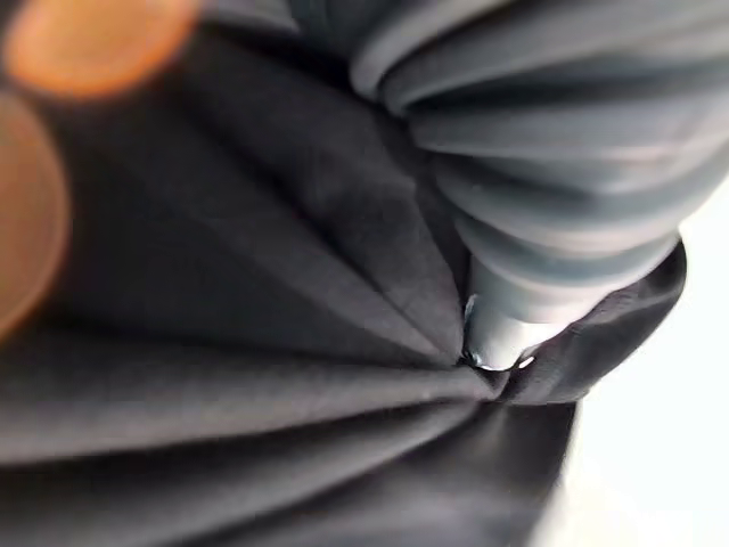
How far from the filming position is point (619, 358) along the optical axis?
0.368 feet

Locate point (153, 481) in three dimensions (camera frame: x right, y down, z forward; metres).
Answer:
(-0.039, 0.034, 0.064)

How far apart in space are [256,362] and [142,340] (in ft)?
0.07

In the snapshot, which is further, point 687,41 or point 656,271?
point 656,271

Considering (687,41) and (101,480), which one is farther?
(101,480)

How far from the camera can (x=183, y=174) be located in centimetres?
8.3

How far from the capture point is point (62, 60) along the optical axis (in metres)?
0.08

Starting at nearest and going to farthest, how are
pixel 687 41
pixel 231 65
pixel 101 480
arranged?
pixel 687 41, pixel 101 480, pixel 231 65

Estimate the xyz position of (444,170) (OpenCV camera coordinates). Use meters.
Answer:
(0.013, -0.021, 0.062)

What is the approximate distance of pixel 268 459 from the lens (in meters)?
0.07

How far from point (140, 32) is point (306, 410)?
0.09m

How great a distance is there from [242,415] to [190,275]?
0.03m

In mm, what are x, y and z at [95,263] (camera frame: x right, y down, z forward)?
(-57, -6, 74)

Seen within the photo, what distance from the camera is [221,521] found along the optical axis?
0.07 m

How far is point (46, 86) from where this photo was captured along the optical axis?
0.08 m

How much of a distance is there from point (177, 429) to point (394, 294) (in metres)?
0.05

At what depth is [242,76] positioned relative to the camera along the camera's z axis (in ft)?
0.28

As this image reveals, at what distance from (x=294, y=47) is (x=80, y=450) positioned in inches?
3.61

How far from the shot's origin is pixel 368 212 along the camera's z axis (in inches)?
3.22

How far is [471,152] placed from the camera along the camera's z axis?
53 mm

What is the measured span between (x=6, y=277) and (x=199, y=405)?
0.147ft

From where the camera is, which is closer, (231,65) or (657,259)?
(657,259)

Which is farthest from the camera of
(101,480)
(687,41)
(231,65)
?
(231,65)
